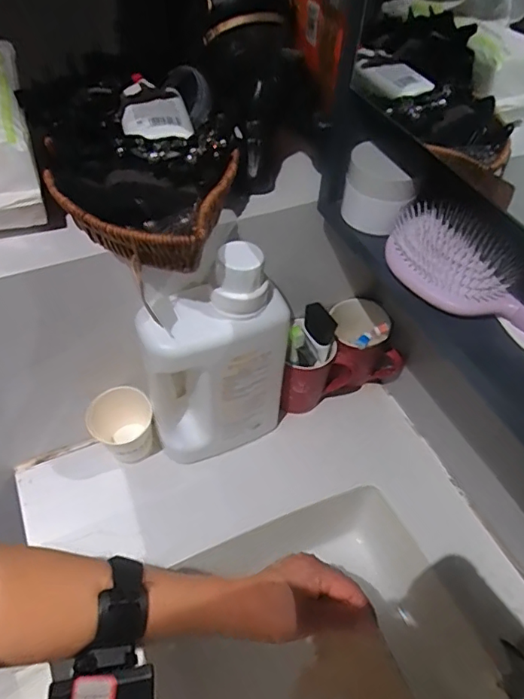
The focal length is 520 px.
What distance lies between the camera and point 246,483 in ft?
2.17

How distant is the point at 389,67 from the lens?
57.9 centimetres

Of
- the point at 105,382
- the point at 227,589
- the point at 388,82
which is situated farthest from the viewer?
the point at 105,382

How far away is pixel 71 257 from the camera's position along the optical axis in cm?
47.9

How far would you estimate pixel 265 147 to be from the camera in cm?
54.2

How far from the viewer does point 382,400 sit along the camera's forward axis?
0.74 meters

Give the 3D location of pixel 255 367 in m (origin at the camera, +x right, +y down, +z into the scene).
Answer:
(-0.007, 0.020, 0.567)

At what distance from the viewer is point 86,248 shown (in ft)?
1.58

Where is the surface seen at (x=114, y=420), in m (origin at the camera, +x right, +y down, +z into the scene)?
(-0.186, 0.090, 0.661)

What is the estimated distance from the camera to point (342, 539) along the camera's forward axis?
2.238 ft

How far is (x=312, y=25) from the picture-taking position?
55.0 cm

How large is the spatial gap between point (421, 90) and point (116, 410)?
0.50m

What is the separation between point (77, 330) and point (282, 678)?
1.539 ft

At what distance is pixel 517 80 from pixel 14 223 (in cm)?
58.3

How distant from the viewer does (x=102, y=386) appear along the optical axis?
2.127 feet

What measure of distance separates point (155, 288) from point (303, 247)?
17.1 cm

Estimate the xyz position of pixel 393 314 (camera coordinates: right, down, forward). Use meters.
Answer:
(0.182, -0.048, 0.724)

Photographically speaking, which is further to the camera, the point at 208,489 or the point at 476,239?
the point at 208,489

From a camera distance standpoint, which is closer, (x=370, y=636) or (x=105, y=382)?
(x=370, y=636)

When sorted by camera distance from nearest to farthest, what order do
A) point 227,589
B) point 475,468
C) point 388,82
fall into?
point 227,589 < point 388,82 < point 475,468

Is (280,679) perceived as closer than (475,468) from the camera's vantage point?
Yes

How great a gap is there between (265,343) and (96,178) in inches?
8.90

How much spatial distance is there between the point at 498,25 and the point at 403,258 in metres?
0.37
